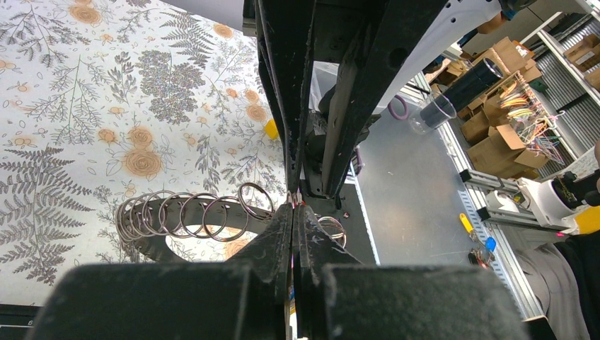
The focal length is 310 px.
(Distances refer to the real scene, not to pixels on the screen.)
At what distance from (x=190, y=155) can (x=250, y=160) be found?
9.3cm

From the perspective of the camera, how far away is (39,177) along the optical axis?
0.327 m

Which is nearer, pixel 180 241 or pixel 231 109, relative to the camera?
pixel 180 241

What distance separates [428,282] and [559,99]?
4.395 m

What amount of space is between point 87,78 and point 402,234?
0.565 metres

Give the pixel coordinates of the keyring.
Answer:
(134,228)

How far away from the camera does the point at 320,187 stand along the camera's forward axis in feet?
1.697

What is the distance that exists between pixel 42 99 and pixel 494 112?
131.42 inches

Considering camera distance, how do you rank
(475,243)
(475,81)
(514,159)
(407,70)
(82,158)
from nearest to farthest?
(82,158), (407,70), (475,243), (475,81), (514,159)

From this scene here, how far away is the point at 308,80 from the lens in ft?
0.407

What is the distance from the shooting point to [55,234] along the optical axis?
30.8 centimetres

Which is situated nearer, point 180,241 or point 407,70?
point 180,241

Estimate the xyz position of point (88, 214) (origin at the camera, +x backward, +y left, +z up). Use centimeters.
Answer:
(-33.1, 23.5, -4.6)

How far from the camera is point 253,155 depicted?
0.493 metres

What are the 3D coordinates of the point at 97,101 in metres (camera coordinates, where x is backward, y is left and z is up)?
(-0.406, 0.275, 0.096)

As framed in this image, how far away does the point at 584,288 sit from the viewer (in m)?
0.793

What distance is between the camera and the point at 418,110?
82.7cm

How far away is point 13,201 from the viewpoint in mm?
305
